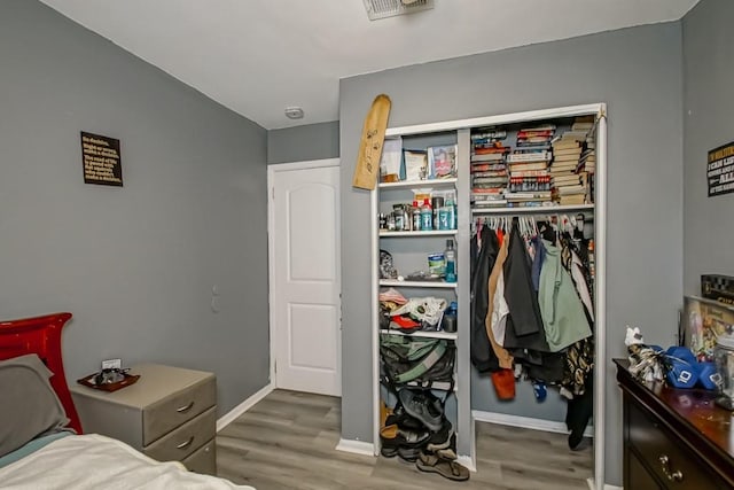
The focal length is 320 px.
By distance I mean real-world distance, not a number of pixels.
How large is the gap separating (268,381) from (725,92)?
3734mm

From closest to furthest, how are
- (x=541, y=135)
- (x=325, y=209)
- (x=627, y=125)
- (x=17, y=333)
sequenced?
(x=17, y=333) → (x=627, y=125) → (x=541, y=135) → (x=325, y=209)

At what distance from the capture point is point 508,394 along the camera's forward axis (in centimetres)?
241

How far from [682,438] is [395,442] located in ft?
5.12

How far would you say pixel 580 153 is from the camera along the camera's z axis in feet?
7.05

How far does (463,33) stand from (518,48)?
39cm

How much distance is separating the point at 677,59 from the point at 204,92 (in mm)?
3012

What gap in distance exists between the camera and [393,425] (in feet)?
7.38

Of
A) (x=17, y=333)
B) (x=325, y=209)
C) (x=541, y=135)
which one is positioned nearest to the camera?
(x=17, y=333)

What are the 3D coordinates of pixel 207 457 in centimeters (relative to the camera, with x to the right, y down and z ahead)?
(-89, 118, 176)

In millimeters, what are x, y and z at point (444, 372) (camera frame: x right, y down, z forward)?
(515, 847, 2119)

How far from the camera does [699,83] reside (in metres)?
1.57

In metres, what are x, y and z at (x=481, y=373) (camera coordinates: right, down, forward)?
(0.94, 1.05, 2.62)

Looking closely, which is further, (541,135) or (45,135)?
(541,135)

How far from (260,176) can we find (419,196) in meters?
1.66

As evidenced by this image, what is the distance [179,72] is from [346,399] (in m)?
2.56

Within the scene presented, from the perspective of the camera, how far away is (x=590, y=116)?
79.9 inches

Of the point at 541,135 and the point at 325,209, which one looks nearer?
the point at 541,135

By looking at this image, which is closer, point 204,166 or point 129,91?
point 129,91

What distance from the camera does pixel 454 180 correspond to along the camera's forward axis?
6.88 feet

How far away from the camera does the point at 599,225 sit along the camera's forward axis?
1.78 meters

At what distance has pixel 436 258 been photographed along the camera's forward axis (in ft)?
7.51

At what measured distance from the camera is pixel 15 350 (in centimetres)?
138
